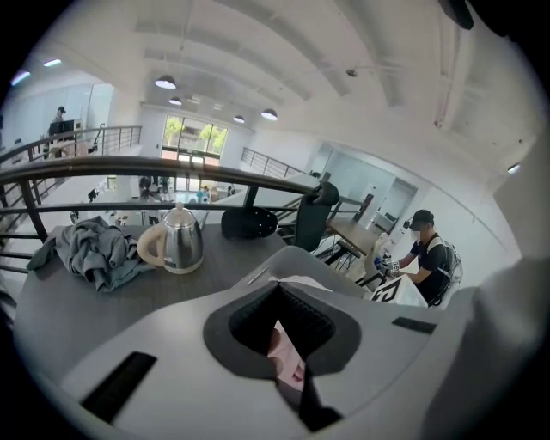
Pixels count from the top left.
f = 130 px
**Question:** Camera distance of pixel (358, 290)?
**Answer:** roughly 27.1 centimetres

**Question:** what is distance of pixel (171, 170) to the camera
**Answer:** roughly 45.0 centimetres

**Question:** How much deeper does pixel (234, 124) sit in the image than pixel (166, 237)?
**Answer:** roughly 489.4 centimetres

